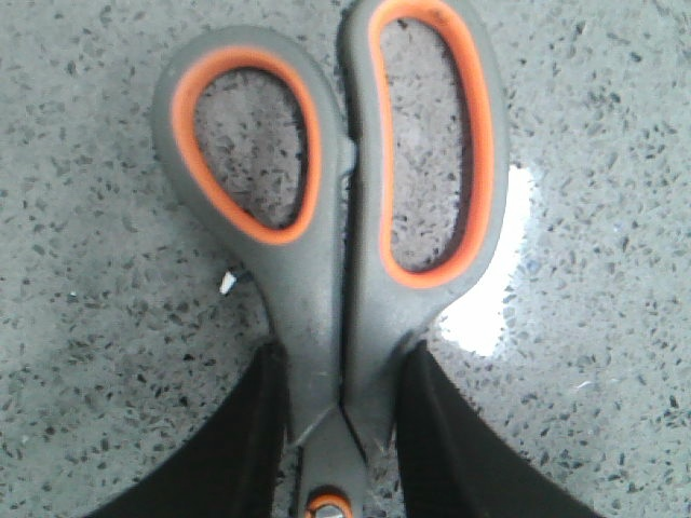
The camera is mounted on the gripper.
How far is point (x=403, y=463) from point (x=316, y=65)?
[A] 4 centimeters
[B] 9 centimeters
B
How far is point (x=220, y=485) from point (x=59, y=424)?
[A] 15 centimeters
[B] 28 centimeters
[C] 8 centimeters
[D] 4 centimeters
C
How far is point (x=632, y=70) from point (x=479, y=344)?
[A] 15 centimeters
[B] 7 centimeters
B
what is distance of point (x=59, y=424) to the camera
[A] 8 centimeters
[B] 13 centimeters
B
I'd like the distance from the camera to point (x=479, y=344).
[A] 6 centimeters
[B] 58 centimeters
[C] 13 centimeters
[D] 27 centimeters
C
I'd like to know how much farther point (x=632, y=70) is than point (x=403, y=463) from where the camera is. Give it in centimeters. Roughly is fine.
2 centimeters.
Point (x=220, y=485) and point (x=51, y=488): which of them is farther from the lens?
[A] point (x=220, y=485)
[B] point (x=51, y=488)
B
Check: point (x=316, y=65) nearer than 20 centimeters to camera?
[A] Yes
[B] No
A
